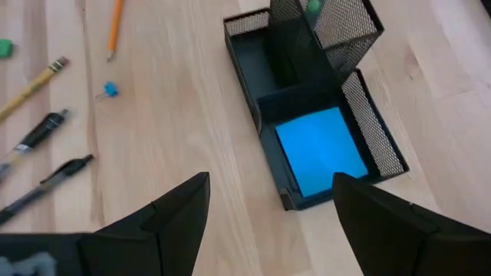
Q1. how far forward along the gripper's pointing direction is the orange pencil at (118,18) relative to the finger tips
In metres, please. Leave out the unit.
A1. 0.234

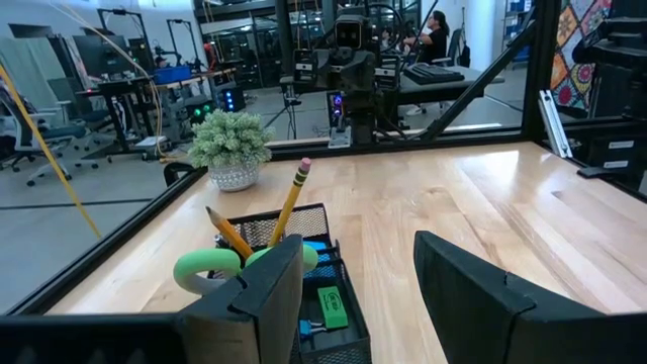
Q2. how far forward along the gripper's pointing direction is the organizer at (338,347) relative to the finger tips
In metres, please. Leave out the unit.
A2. 0.091

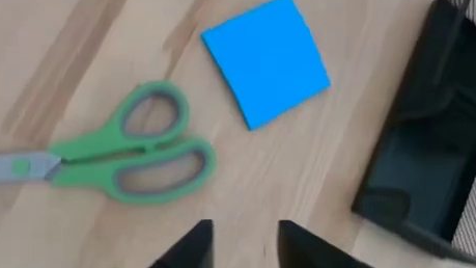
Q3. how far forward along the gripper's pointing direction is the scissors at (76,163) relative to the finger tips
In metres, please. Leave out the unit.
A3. 0.097

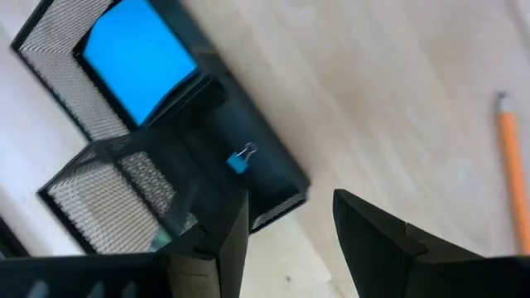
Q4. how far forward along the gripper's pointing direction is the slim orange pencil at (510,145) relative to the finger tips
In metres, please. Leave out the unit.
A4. 0.070

